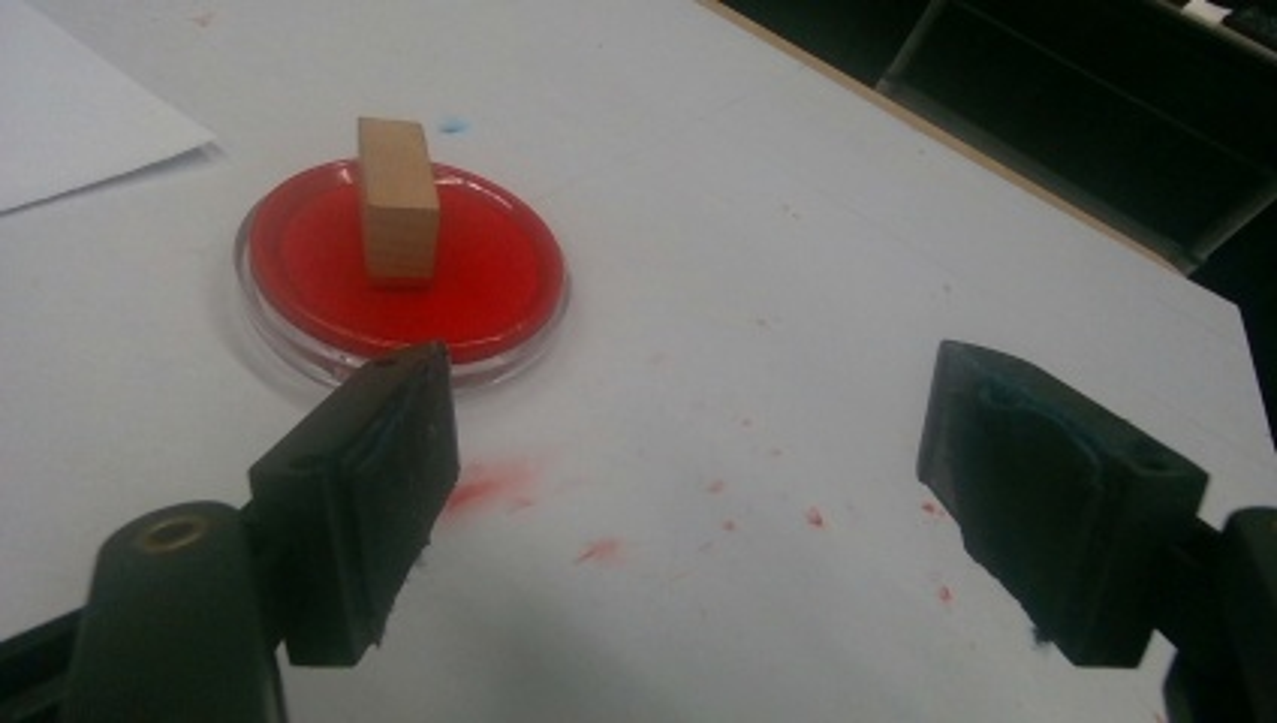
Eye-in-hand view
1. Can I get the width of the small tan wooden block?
~16 mm
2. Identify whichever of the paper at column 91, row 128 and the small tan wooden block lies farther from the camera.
The paper
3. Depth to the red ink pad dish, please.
~140 mm
